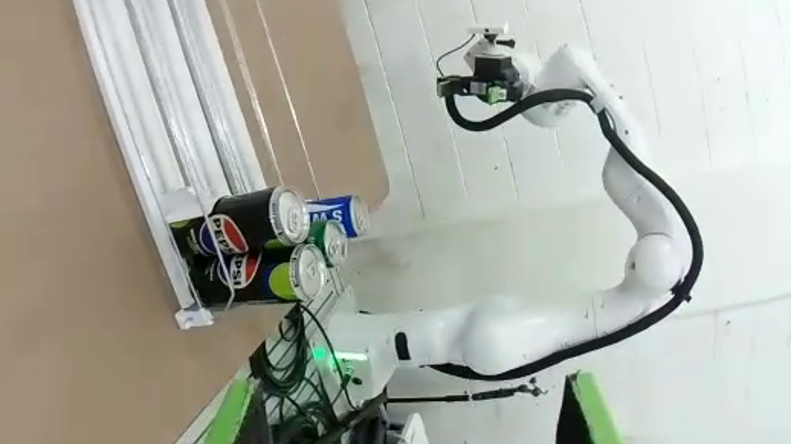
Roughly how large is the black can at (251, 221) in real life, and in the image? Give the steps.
Real span ≈ 13.6 cm
Edges: (174, 235), (307, 212)
Apparent span = √((307 − 174)² + (235 − 212)²) = 135 px
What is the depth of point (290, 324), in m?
1.004
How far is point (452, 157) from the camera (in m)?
2.087
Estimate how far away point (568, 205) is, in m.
1.964
